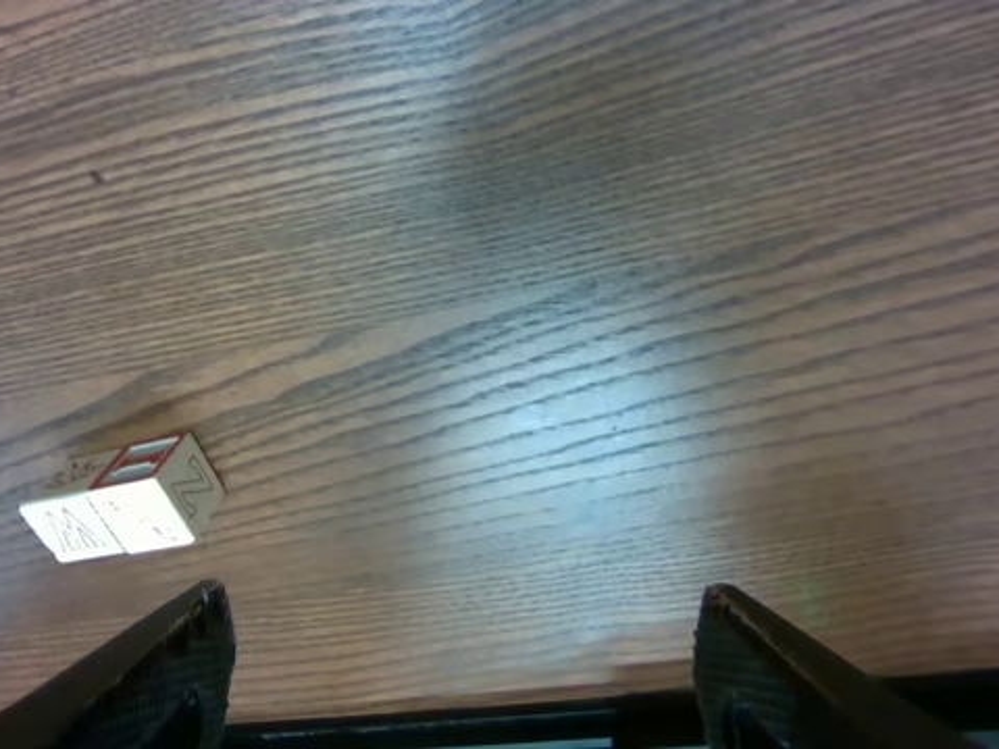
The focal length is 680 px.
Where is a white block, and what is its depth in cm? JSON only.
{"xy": [130, 502], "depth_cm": 23.7}
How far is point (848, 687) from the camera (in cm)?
6.4
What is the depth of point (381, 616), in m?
0.297
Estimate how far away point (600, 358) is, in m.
0.222
